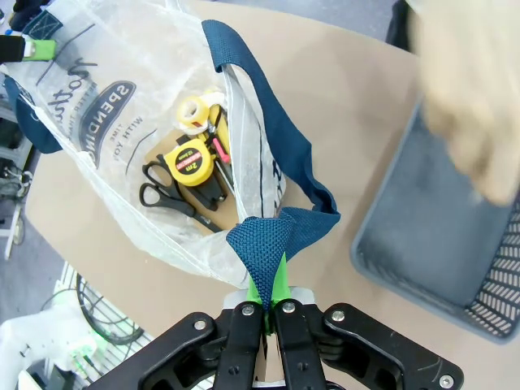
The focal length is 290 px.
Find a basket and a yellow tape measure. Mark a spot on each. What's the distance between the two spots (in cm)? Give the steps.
Basket: at (428, 239), depth ≈ 36.2 cm
Yellow tape measure: at (190, 162), depth ≈ 37.9 cm
Offset across the image ≈ 34.3 cm
Depth offset = 37.9 - 36.2 = 1.7 cm
Distance = √(offset across the image² + depth offset²) = √(34.3² + 1.7²) = 34.3 cm
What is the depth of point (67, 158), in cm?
54.5
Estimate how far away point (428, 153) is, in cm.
37.5
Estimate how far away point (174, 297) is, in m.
0.45
